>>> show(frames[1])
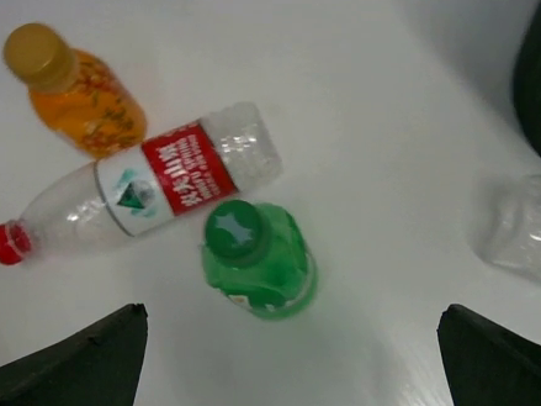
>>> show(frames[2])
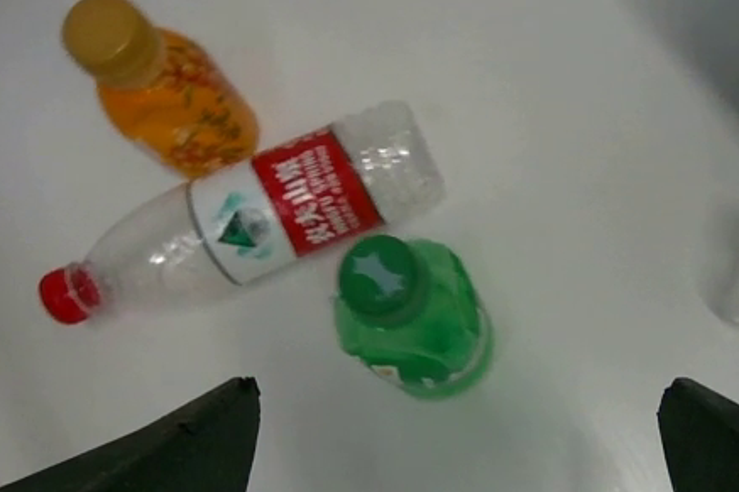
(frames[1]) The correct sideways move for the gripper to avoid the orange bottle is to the right.
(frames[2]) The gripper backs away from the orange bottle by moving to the right.
